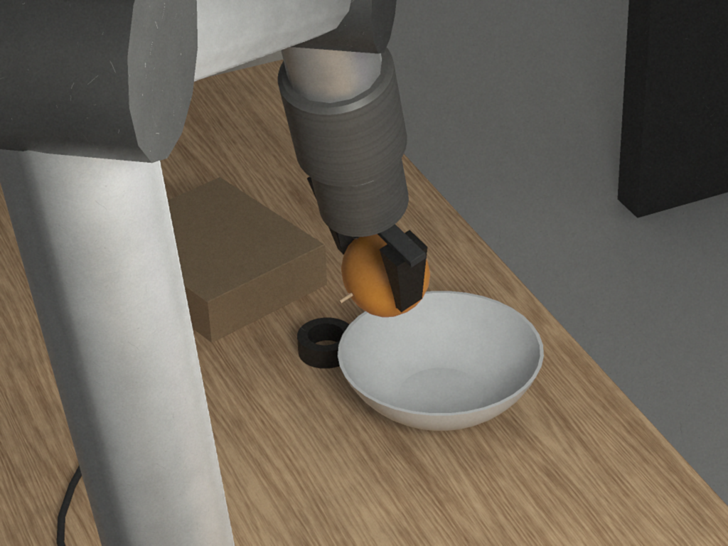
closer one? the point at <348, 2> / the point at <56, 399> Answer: the point at <348, 2>
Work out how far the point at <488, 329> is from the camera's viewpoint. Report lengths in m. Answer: approx. 1.6 meters
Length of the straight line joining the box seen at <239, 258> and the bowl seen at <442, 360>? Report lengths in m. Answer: approx. 0.2 meters
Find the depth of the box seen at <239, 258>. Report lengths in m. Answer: approx. 1.7 meters
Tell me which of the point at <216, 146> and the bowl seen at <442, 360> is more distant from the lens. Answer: the point at <216, 146>
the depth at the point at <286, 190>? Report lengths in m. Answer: approx. 1.8 meters
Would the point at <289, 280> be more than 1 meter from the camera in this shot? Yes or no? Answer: yes
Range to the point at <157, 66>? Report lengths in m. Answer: approx. 0.6 meters
